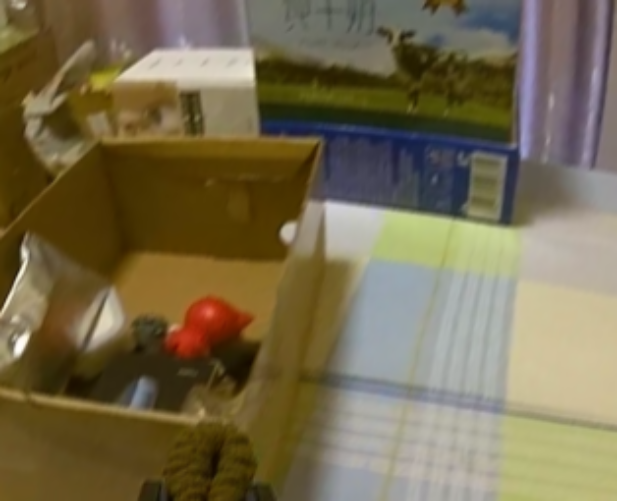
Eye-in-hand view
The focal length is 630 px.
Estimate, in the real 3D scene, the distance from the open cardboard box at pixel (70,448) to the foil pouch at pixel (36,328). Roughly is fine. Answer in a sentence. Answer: The actual distance between the open cardboard box at pixel (70,448) and the foil pouch at pixel (36,328) is close to 5 in.
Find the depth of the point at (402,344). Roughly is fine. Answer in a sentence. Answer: The distance from the camera to the point at (402,344) is 20 in.
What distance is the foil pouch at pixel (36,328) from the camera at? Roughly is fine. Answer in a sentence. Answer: The foil pouch at pixel (36,328) sits 15 in from the camera.
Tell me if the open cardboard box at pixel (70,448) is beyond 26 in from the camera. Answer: no
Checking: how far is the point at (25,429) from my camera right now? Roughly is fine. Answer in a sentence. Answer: The photo places the point at (25,429) at a depth of 12 in.
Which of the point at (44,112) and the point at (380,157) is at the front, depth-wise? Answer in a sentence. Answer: In the comparison between the point at (44,112) and the point at (380,157), the closer to the camera is the point at (380,157).
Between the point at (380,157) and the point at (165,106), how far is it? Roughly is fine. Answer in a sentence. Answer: In the real scene, the point at (165,106) and the point at (380,157) are separated by 10 in, point to point.
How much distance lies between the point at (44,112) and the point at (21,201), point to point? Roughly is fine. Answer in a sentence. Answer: distance from the point at (44,112) to the point at (21,201) is roughly 8 in
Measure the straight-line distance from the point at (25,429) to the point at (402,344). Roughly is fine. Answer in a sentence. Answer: A string stretched from the point at (25,429) to the point at (402,344) would measure 12 in.
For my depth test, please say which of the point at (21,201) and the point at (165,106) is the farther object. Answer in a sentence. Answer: When the point at (21,201) and the point at (165,106) are compared by camera distance, the farther is the point at (21,201).
